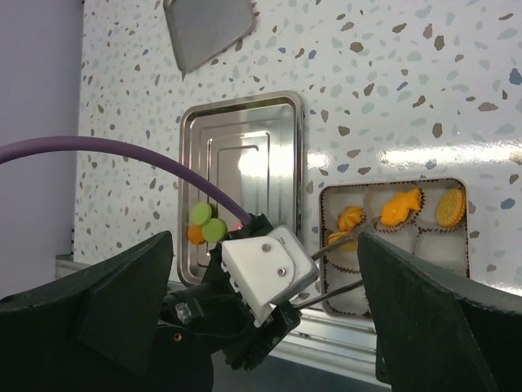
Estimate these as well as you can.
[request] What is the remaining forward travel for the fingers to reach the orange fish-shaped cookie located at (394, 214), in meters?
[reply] approximately 0.175 m
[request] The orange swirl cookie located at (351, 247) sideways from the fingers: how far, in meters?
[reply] right 0.120 m
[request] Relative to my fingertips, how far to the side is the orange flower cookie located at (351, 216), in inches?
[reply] right 4.6 in
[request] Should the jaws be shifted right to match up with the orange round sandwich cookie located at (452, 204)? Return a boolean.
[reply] true
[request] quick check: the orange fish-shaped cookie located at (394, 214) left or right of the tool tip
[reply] right
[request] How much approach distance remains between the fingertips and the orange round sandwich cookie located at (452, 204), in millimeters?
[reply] approximately 161 mm
